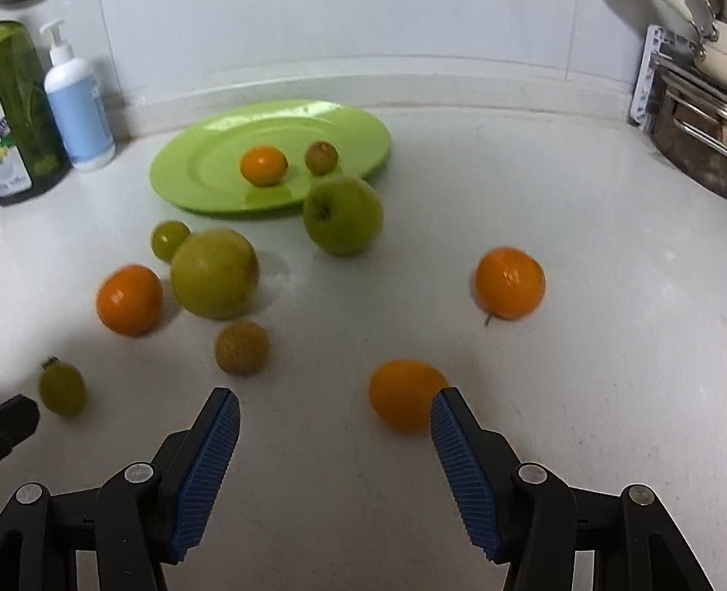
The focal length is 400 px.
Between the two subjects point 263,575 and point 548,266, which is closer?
point 263,575

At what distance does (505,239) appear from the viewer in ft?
0.882

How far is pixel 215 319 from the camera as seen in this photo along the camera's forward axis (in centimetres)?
21.7

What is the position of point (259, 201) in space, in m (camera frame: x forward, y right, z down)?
(0.270, -0.073, -0.066)

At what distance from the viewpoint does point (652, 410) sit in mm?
172

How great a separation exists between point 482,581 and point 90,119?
0.496 meters

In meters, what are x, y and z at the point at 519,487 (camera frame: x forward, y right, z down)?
(0.072, 0.033, 0.040)

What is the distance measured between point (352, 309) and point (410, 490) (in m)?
0.105

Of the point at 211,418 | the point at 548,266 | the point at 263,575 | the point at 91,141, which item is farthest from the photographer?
the point at 91,141

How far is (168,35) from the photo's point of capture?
13.62 inches

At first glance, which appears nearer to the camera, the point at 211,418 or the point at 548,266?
the point at 211,418

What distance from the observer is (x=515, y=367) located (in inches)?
7.71

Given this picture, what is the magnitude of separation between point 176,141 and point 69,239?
146 mm

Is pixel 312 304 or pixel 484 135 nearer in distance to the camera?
pixel 312 304

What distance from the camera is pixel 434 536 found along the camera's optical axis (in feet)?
0.456

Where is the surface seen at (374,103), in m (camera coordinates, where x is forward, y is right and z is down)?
(0.438, 0.016, -0.228)

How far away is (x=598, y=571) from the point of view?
2.28 inches

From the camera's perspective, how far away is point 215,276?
0.190 metres

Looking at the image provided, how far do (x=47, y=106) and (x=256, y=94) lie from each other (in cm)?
25.1

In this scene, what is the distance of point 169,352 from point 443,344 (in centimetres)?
14.8

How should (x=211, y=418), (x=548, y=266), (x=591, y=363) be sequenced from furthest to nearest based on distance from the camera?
1. (x=548, y=266)
2. (x=591, y=363)
3. (x=211, y=418)

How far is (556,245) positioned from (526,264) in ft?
0.296

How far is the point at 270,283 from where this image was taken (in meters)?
0.238
